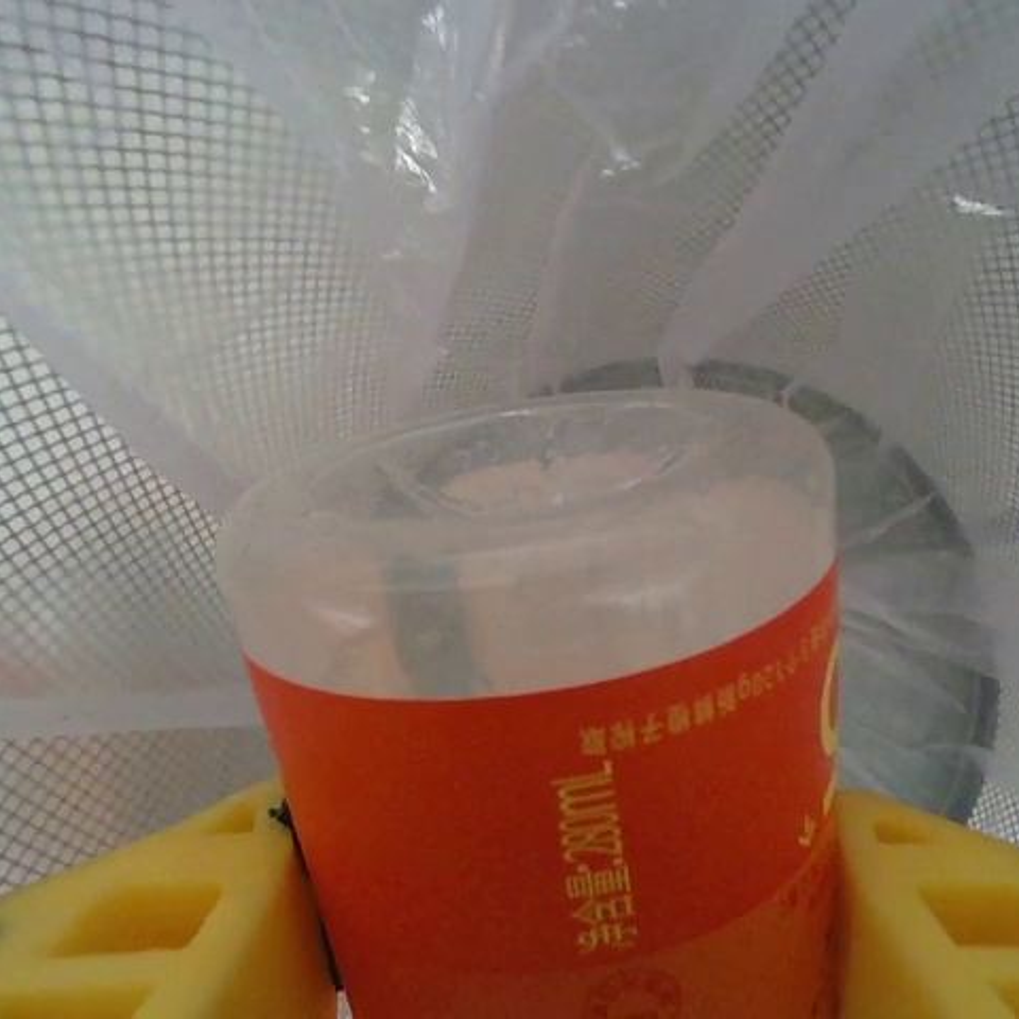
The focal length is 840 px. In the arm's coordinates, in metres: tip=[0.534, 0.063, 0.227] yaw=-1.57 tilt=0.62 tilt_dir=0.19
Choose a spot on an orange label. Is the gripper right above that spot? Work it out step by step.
Orange label: at (574, 818)
Spot straight below the gripper: (579, 833)
Error right in the picture ~ 0.004 m
Error up in the picture ~ 0.008 m
Picture right, in the arm's axes = (cos(yaw), sin(yaw)) = (cos(-1.57), sin(-1.57)) = (0.001, -1.000)
Picture up, in the arm's axes = (-sin(yaw), cos(yaw)) = (1.000, 0.001)
Move = error right * picture right + error up * picture up = 0.004 * (0.001, -1.000) + 0.008 * (1.000, 0.001) = (0.008, -0.004) m
New position = tip + move = (0.534, 0.063) + (0.008, -0.004) = (0.542, 0.059) m
Length of the move = sqrt(0.008**2 + (-0.004)**2) = 0.009 m
Lined up (within 0.02 m)? 0.009 < 0.02, so yes
